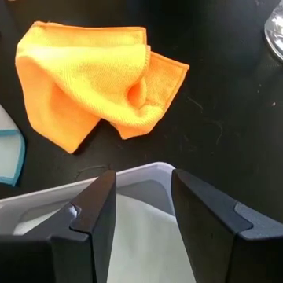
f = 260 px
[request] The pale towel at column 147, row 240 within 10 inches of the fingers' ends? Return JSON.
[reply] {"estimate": true}
